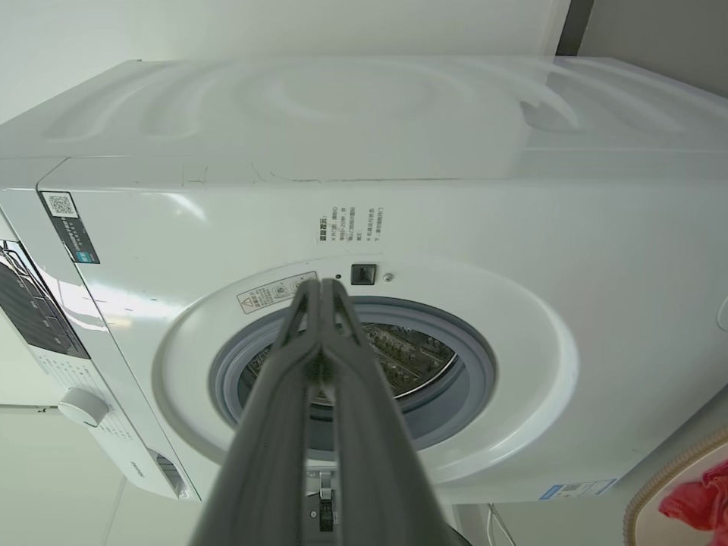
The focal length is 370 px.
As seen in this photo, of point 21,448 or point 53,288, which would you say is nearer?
point 53,288

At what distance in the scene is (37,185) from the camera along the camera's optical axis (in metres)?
0.236

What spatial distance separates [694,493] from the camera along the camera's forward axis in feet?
1.379

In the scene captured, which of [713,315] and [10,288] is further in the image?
[713,315]

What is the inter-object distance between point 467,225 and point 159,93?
14.99 inches

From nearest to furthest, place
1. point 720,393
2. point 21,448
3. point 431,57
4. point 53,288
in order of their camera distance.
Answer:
point 53,288
point 720,393
point 431,57
point 21,448

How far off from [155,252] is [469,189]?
24.0 centimetres

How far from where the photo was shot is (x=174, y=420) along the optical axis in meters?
0.452

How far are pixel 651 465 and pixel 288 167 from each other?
716 mm

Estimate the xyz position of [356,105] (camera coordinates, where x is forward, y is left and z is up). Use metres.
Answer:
(0.406, 0.009, 0.183)

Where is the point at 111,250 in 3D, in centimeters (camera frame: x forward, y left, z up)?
(27.3, 20.0, 1.8)

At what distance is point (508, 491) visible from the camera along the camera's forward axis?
2.117 ft

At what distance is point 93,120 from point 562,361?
0.543 meters

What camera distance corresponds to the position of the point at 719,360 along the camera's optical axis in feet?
1.459

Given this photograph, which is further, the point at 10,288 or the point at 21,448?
the point at 21,448

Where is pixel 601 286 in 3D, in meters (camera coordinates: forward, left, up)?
(0.347, -0.202, -0.011)

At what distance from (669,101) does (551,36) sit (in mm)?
376

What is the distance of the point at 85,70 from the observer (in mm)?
628

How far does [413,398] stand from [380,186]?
0.438m

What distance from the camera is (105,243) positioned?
10.55 inches

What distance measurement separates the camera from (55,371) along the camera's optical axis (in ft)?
1.258

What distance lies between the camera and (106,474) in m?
1.119

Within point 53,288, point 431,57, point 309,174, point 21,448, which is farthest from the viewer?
point 21,448
